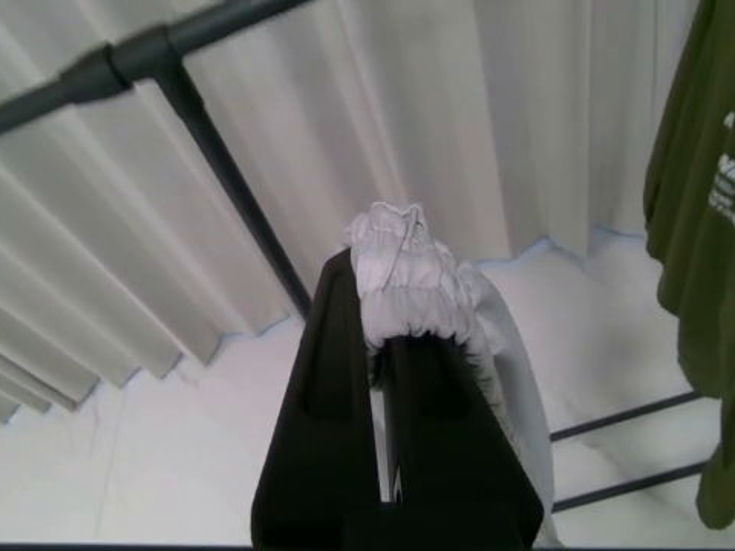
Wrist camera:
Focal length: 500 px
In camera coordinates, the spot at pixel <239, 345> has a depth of 1.61 meters.
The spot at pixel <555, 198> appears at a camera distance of 1.38 meters.
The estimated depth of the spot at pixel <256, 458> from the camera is 1.33 meters.
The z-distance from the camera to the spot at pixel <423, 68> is 1.08 meters.
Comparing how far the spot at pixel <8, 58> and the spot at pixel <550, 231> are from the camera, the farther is the spot at pixel <550, 231>.
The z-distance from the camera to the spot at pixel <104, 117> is 0.99 meters.
